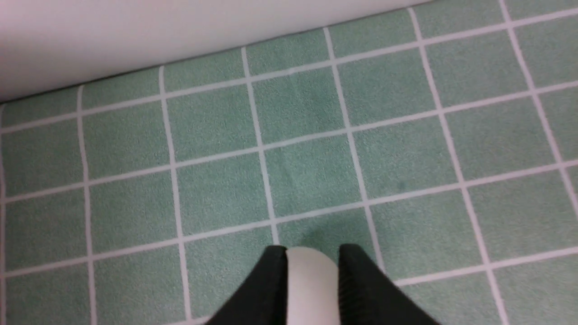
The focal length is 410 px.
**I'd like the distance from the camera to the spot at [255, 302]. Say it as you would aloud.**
eighty-four millimetres

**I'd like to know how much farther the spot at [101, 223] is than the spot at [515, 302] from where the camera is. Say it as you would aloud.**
twenty-nine millimetres

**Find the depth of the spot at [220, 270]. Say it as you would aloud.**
two hundred five millimetres

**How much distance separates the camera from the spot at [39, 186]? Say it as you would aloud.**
two hundred twenty-six millimetres

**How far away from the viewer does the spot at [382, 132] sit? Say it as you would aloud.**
two hundred sixteen millimetres

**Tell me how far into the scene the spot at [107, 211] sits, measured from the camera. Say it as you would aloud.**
two hundred nineteen millimetres

